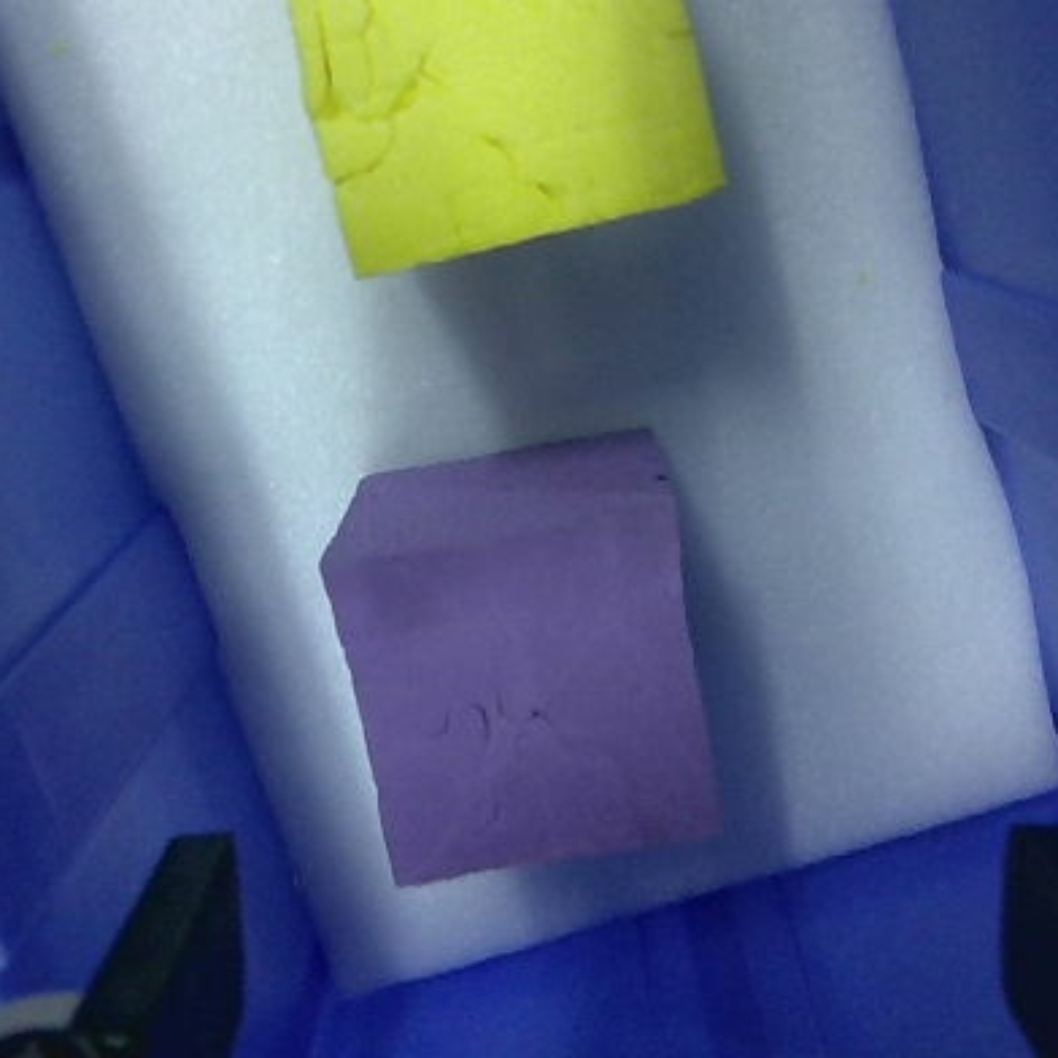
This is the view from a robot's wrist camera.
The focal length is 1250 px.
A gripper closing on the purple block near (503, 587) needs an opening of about 58 mm.
